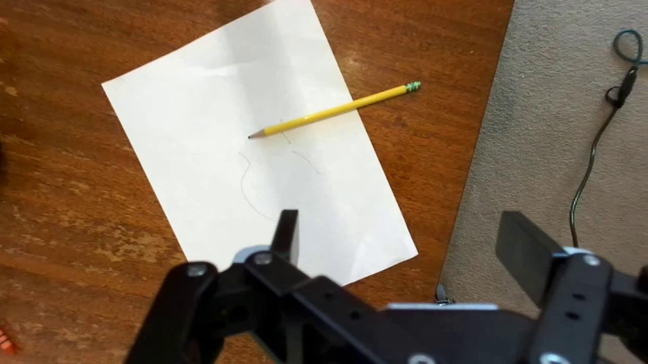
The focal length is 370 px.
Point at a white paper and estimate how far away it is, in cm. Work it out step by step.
Location: (273, 171)
Edge pixels: (165, 215), (361, 119)
Size in the image = √((361 - 165)² + (215 - 119)²) = 218 px
True size ≈ 21.7 cm
Depth = focal length × true size / size in the image = 370 × 21.7 / 218 = 36.8 cm
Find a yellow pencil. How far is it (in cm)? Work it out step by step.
Location: (334, 111)
Edge pixels: (248, 137), (421, 84)
Size in the image = √((421 - 248)² + (137 - 84)²) = 181 px
True size ≈ 17.4 cm
Depth = focal length × true size / size in the image = 370 × 17.4 / 181 = 35.6 cm
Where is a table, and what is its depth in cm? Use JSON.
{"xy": [430, 162], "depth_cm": 36.6}
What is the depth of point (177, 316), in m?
0.09
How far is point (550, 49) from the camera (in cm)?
113.1
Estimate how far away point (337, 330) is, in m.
0.08
